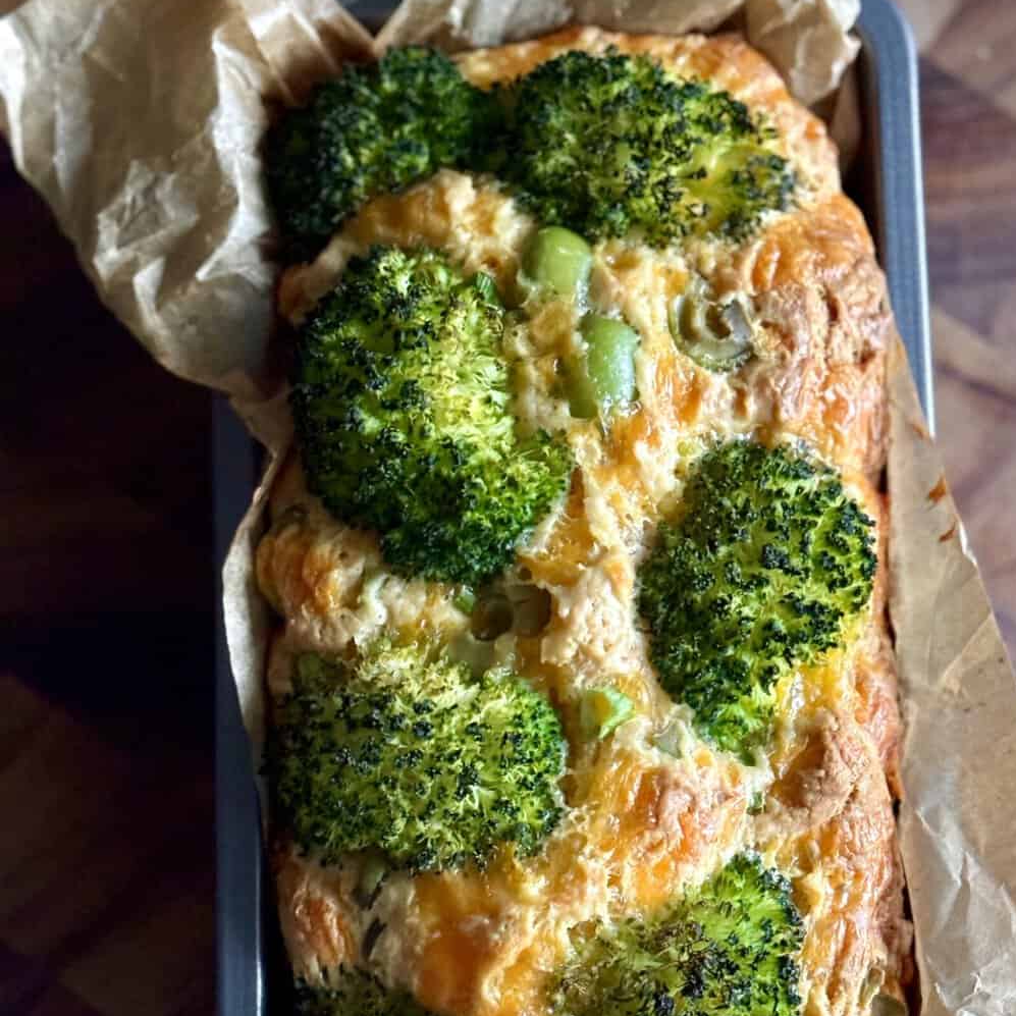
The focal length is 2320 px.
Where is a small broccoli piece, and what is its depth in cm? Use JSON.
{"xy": [420, 418], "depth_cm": 40.8}
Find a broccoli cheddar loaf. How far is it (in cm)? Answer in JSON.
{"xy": [584, 624], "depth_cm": 40.9}
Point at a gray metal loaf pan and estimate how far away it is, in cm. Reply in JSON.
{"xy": [253, 978], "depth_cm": 41.8}
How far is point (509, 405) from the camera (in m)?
0.418
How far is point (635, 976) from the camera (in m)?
0.402
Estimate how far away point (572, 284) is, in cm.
42.3
